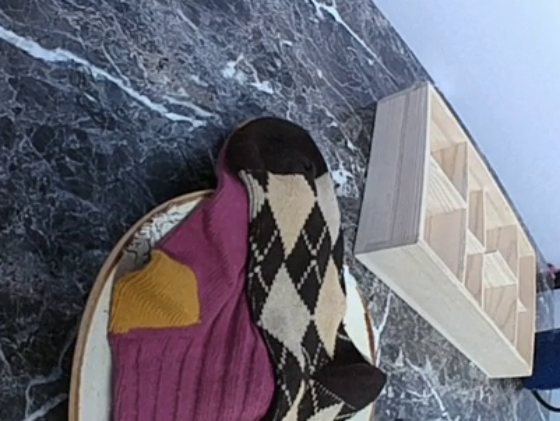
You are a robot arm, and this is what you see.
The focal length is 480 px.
How much further away from here is the surface at [521, 37] than the surface at [416, 361]? Answer in meters. No need to be exact. Leave out the unit. -> 0.11
What's the depth of the surface at [302, 195] in this frame? Answer in meters. No need to be exact. Leave out the unit. -> 0.25
Tell me: the surface at [77, 49] or the surface at [365, 381], which is nearer the camera? -> surface at [77, 49]
